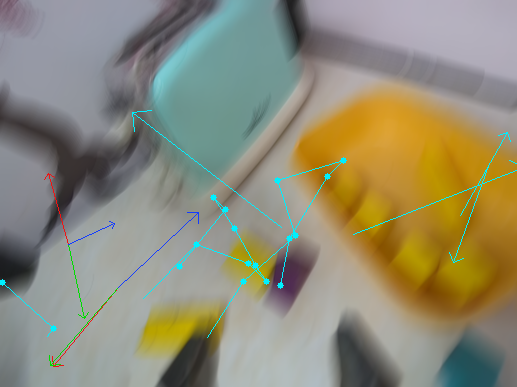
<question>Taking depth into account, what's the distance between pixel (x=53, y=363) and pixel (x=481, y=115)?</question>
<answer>611 millimetres</answer>
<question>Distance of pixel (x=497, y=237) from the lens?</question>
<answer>267 millimetres</answer>
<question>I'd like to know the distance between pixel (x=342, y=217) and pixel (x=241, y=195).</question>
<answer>156 millimetres</answer>
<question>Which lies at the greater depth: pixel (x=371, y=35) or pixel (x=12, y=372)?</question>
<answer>Pixel (x=371, y=35)</answer>
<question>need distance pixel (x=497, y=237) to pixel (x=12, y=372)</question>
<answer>580 millimetres</answer>
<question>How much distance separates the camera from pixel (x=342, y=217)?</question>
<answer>331 millimetres</answer>
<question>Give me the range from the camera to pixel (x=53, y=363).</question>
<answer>380 millimetres</answer>
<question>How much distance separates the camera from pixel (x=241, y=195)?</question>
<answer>427 millimetres</answer>
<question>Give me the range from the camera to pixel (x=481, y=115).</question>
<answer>354 millimetres</answer>
